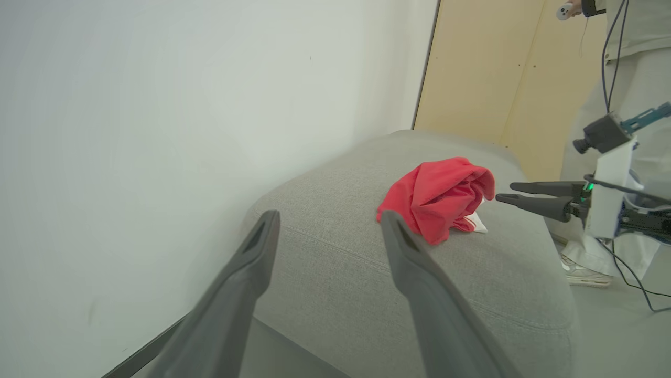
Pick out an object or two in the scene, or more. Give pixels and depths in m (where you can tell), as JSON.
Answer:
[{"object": "person", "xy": [634, 74]}, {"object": "tan panel", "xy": [472, 67], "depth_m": 1.620}]

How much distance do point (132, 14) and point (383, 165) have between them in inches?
19.57

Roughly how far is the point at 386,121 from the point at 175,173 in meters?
1.052

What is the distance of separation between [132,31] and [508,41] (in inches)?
74.09

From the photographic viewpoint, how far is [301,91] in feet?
2.103

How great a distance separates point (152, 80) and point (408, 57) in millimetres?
1247

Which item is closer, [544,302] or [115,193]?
[544,302]

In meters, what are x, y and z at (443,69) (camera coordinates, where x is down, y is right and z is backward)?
(-0.770, 0.724, -1.695)

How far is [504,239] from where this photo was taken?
1.212 ft

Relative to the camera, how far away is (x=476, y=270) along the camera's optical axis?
319mm

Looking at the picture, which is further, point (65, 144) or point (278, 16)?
point (278, 16)

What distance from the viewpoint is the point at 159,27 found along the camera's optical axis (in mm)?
338

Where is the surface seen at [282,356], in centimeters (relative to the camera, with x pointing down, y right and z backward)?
(35.0, -10.7, -51.0)

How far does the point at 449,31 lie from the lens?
5.297 ft

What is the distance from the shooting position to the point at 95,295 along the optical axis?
36.9cm

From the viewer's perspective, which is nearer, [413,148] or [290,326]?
[290,326]

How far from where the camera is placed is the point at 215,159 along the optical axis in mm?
488

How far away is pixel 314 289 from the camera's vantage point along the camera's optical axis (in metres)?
0.368
